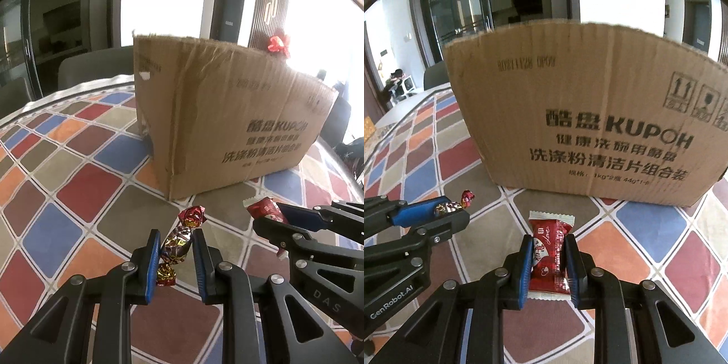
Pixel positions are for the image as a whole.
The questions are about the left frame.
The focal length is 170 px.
> Is it the checkered tablecloth @ [71, 190] or the point at [293, 116] that's closer to the camera?
A. the checkered tablecloth @ [71, 190]
B. the point at [293, 116]
B.
> How far would I have to move to get from the point at [237, 204] to the point at [148, 285] in a straight line?
A. 3.6 inches
B. 5.9 inches
B.
> For this image, determine the depth of the foil-wrapped candy @ [176, 246].
A. 7.1 inches
B. 4.2 inches
B.
> Determine whether the cardboard box @ [222, 112] is positioned at a distance of less than 7 inches from the camera.
A. Yes
B. No
A.
> How far away from the viewer does the point at [237, 204] sit?
A. 2.4 inches
B. 4.2 inches
C. 7.6 inches
C.
> Under 2 inches from the camera, the point at [177, 325]?
A. Yes
B. No
B.
